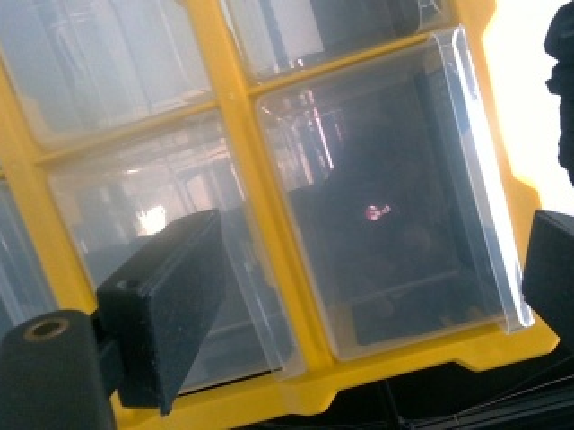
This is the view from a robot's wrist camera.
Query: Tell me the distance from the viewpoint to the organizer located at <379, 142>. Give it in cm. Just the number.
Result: 15.4
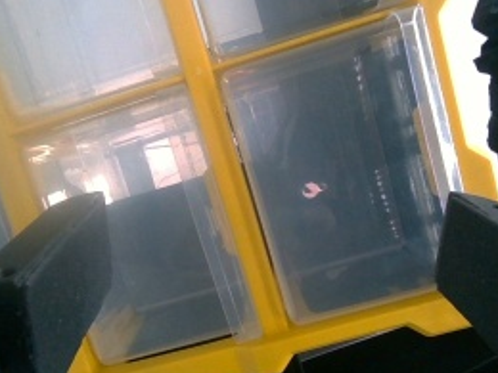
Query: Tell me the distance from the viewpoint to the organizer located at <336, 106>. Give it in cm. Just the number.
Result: 17.3
